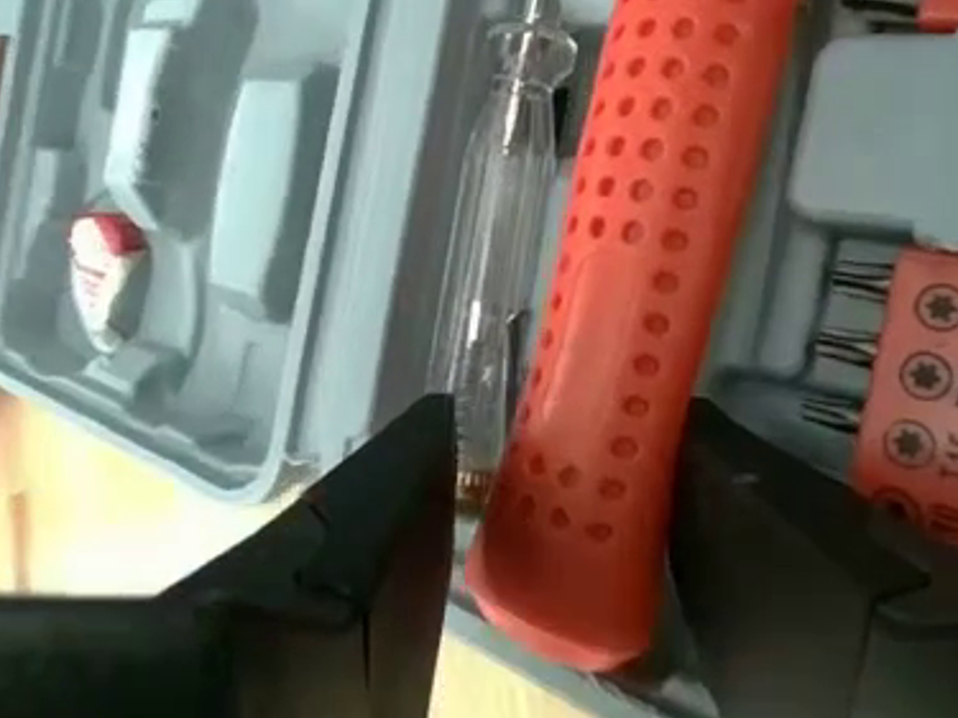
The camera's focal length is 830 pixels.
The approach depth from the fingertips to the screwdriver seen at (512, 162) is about 1.7 cm.
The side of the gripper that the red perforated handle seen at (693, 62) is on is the right.
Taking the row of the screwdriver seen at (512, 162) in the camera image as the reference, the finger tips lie below it.
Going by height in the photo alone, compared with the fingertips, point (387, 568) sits lower.
